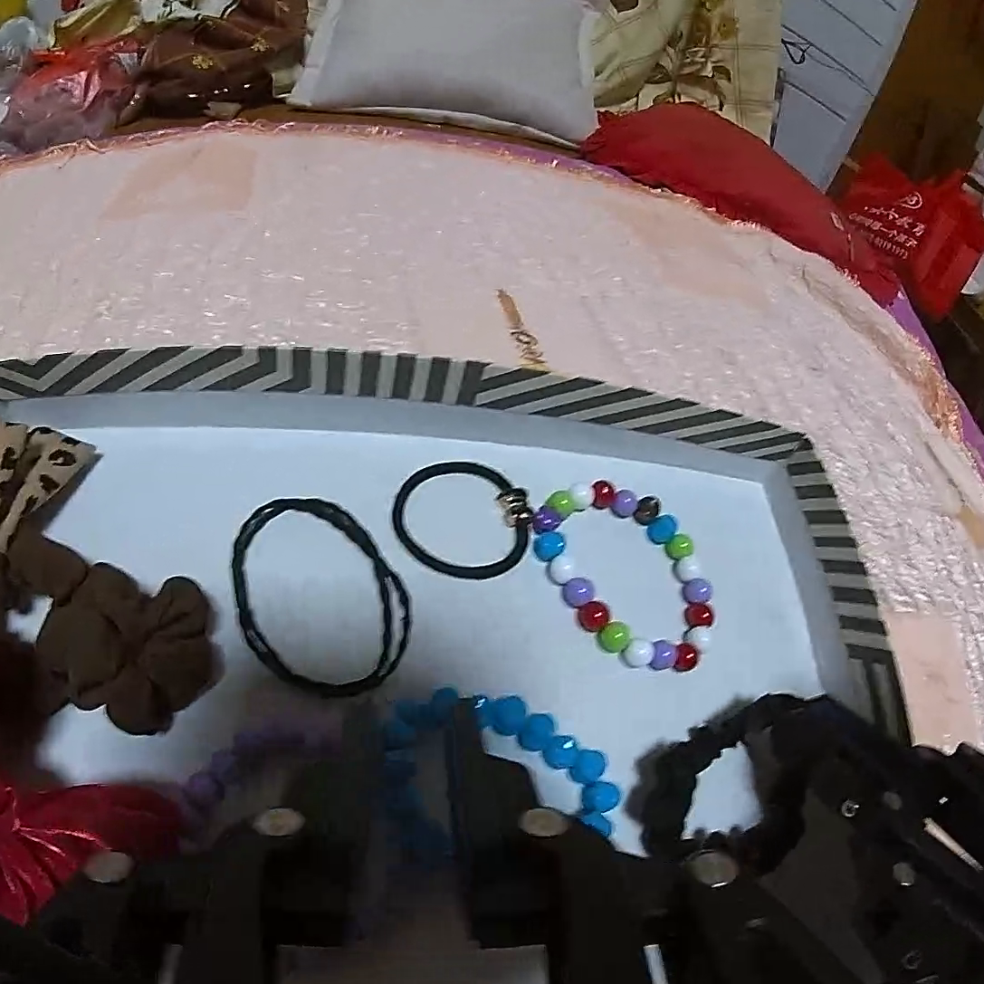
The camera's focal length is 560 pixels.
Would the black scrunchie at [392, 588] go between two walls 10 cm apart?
yes
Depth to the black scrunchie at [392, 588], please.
About 0.166 m.
